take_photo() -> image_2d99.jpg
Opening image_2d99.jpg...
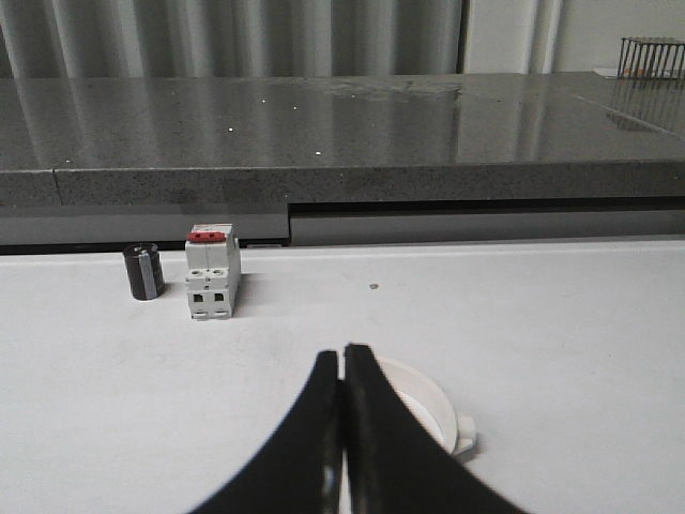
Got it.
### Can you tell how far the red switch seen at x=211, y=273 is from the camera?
roughly 449 mm

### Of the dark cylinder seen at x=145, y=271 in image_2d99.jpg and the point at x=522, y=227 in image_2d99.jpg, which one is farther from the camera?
the point at x=522, y=227 in image_2d99.jpg

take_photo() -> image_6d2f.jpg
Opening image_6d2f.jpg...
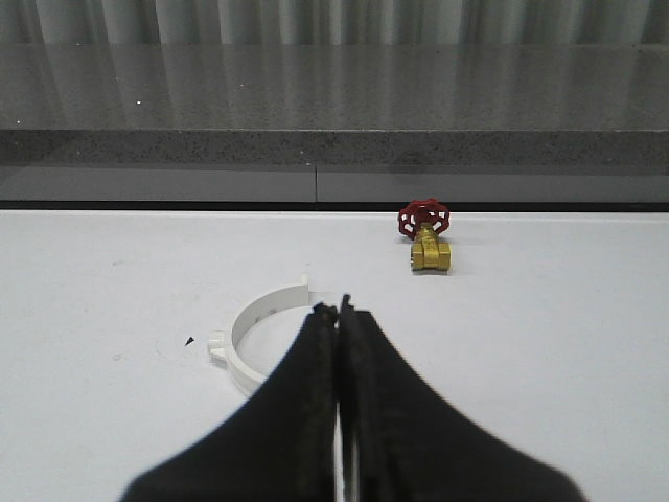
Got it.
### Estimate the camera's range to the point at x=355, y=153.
roughly 565 mm

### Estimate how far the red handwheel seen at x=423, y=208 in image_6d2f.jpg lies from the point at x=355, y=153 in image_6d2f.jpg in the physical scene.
roughly 107 mm

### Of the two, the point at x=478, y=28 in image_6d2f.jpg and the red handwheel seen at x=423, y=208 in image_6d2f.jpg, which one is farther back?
the point at x=478, y=28 in image_6d2f.jpg

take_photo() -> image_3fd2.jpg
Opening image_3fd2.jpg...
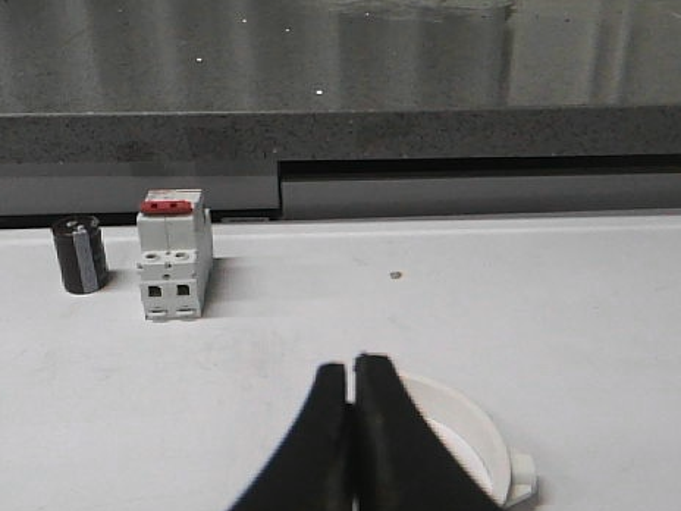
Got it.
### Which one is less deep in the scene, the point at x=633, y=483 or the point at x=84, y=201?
the point at x=633, y=483

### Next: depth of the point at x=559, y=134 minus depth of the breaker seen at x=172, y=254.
roughly 96 mm

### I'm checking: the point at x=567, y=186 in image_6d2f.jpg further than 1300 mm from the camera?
no

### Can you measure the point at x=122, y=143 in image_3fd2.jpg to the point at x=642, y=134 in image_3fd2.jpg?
roughly 396 mm

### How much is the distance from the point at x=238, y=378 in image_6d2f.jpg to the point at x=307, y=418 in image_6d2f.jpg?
roughly 295 mm

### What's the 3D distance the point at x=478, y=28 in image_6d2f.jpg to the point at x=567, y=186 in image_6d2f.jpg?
roughly 628 mm

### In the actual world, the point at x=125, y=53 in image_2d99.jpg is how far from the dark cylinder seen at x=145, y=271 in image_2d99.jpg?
roughly 743 mm

